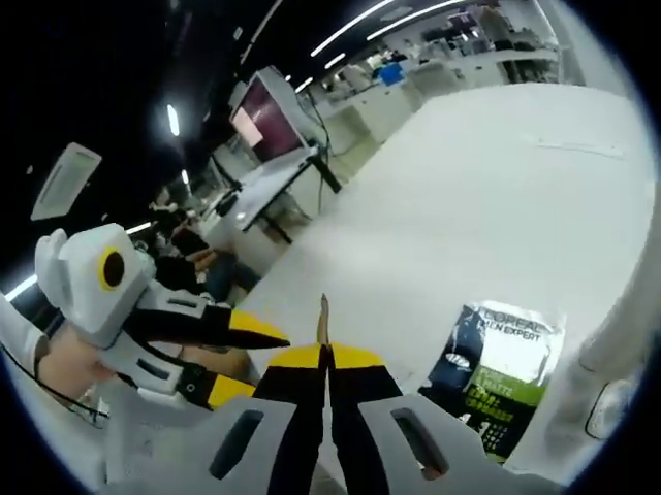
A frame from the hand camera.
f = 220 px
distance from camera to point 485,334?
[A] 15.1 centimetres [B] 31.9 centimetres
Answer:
[A]
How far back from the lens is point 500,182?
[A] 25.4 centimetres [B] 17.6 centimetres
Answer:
[A]
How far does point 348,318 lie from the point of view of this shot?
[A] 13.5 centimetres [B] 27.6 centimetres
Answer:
[B]
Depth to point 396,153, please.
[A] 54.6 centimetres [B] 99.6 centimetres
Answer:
[A]
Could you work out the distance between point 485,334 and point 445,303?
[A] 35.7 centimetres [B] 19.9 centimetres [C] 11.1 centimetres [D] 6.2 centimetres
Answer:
[D]
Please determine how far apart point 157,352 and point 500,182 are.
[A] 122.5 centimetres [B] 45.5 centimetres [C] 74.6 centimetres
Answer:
[B]
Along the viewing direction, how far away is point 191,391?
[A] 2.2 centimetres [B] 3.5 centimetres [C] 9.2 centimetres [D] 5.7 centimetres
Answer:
[C]
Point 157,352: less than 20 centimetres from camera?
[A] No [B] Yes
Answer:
[B]
